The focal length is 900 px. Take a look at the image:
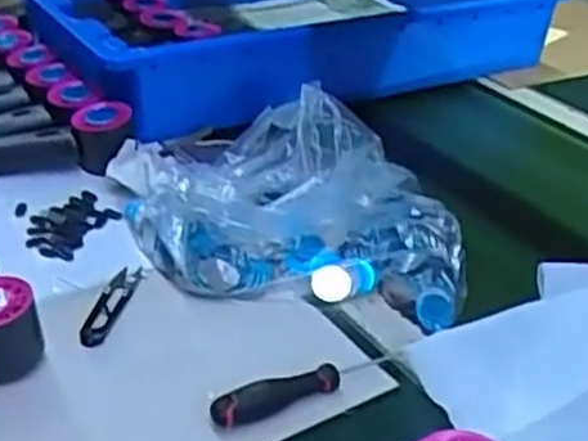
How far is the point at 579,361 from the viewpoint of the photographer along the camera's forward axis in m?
0.60

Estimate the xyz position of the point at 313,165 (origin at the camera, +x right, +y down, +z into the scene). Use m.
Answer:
(0.017, -0.049, 0.802)

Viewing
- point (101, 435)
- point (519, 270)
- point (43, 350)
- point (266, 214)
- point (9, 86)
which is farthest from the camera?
point (9, 86)

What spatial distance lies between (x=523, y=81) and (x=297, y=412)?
0.71 meters

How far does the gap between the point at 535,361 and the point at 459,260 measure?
0.511 feet

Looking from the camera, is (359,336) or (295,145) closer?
(359,336)

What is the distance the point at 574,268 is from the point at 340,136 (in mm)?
225

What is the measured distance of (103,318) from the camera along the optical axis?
0.68 metres

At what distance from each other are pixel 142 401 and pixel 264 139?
1.072ft

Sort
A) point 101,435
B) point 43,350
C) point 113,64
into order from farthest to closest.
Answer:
point 113,64 > point 43,350 > point 101,435

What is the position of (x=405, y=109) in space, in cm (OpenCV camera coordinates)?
(13.6, -13.4, 109.0)

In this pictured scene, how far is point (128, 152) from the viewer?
859mm

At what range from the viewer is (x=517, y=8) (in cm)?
112.9

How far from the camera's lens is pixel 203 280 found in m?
0.71

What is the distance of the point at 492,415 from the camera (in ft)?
1.91

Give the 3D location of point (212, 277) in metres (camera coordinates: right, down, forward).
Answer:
(-0.066, 0.046, 0.729)

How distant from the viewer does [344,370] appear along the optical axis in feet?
2.07

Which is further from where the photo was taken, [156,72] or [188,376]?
[156,72]

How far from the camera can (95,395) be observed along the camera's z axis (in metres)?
0.61

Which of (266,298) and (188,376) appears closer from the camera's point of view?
(188,376)

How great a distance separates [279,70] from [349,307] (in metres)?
0.33

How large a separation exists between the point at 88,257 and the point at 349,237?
8.67 inches

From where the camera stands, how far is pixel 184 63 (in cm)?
91.7
